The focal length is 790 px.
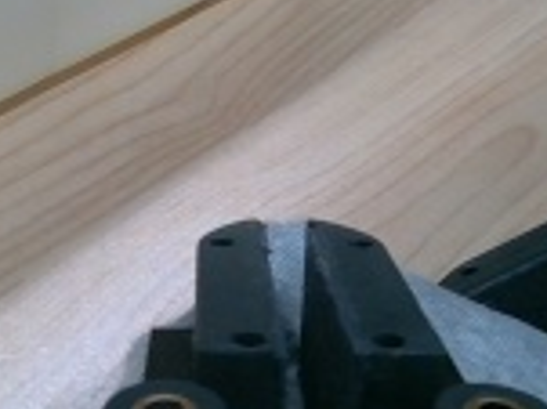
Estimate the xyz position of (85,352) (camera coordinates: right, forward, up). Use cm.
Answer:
(-3.3, 13.2, -2.6)

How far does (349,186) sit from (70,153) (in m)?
0.061

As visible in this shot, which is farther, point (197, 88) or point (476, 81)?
point (476, 81)

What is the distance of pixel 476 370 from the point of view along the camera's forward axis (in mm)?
95

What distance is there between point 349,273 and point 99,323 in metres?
0.061

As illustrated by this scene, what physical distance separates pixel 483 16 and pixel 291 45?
65mm

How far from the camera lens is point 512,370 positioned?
0.096 metres

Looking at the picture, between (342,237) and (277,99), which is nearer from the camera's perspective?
(342,237)

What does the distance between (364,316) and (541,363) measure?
0.090ft

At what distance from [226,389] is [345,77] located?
139 millimetres

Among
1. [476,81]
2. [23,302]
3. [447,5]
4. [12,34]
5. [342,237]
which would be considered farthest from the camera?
[447,5]

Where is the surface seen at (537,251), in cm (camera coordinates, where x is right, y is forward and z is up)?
(3.7, 11.3, -0.7)

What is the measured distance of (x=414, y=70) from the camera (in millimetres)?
212

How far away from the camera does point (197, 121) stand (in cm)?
18.1

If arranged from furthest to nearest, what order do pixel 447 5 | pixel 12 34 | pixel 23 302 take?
1. pixel 447 5
2. pixel 12 34
3. pixel 23 302

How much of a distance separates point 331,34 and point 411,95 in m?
0.031

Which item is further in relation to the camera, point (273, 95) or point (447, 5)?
point (447, 5)

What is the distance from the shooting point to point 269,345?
0.077 meters

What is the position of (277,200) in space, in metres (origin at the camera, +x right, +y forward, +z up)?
(0.000, 0.167, 0.001)

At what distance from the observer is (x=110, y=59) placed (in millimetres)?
192

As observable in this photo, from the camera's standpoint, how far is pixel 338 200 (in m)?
0.170

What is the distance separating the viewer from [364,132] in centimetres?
18.9

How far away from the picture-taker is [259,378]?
76 millimetres
